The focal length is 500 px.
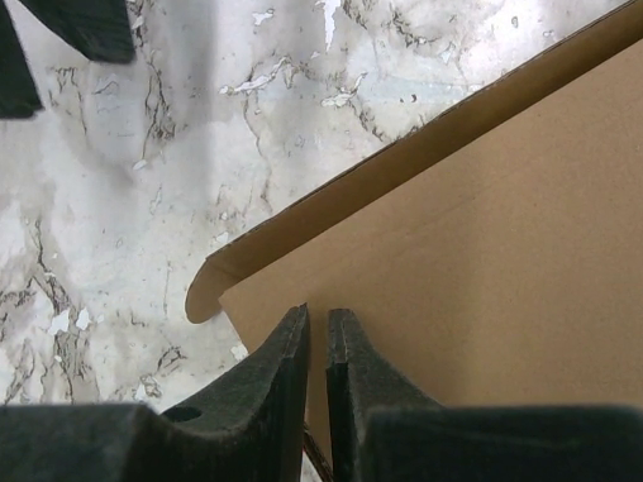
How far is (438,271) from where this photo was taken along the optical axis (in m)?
0.143

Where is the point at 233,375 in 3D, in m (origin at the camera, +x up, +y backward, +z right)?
(-0.025, -0.093, -0.016)

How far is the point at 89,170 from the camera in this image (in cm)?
20.3

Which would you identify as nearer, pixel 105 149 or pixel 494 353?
pixel 494 353

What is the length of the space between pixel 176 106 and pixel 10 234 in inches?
3.54

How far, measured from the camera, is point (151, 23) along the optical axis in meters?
0.197

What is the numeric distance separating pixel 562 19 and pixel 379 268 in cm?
10.8

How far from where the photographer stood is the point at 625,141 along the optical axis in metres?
0.133

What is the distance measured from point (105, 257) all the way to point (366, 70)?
0.125 m

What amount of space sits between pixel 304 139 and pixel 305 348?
90mm

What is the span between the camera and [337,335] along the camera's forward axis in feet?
0.382

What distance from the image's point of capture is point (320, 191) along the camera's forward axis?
0.183 m

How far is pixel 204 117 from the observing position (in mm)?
193

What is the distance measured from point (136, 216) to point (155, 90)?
1.96 inches

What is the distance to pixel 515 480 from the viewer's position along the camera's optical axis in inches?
1.18

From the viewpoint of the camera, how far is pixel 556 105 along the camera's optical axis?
0.451ft

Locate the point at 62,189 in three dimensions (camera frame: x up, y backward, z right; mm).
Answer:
(21, -206, -105)

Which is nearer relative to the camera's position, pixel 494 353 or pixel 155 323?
pixel 494 353

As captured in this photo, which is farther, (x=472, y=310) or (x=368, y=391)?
(x=472, y=310)

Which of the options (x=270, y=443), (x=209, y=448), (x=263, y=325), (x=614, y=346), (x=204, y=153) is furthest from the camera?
(x=204, y=153)

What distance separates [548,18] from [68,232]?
7.78 inches

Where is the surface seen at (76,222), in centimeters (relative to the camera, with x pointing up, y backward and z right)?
(0.8, -20.5, -9.9)

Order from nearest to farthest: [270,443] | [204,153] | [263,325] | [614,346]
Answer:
[270,443]
[614,346]
[263,325]
[204,153]
